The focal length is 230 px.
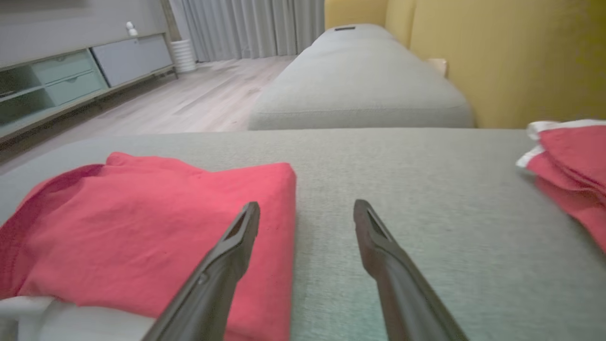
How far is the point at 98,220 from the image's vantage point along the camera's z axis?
150 mm

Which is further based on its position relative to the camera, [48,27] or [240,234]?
[48,27]

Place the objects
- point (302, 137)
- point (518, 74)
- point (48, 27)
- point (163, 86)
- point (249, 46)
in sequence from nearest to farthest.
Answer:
point (302, 137), point (518, 74), point (48, 27), point (163, 86), point (249, 46)

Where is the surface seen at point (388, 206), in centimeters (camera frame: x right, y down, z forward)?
(7.4, 1.5, 20.1)

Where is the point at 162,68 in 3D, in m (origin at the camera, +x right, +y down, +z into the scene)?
(-1.541, -1.323, 2.506)

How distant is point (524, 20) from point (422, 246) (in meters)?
0.526

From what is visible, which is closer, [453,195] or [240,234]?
[240,234]

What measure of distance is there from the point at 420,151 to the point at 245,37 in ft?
12.814

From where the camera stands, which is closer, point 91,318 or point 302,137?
point 91,318

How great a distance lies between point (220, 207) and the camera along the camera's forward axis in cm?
15.4

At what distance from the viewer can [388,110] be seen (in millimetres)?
524

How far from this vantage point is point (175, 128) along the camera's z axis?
148.0 centimetres

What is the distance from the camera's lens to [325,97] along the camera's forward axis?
56.9 centimetres

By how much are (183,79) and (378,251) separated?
3232 mm

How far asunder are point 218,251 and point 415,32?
1494 mm

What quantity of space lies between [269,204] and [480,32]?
28.16 inches

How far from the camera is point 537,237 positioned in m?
0.166

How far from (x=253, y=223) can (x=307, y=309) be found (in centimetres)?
7.7

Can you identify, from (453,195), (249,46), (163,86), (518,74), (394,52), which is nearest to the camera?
(453,195)

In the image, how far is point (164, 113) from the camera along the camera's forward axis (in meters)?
1.729

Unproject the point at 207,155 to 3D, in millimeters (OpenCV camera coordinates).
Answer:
(-130, -46, 317)

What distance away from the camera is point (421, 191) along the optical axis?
0.704ft

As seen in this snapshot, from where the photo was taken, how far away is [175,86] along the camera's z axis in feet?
8.003
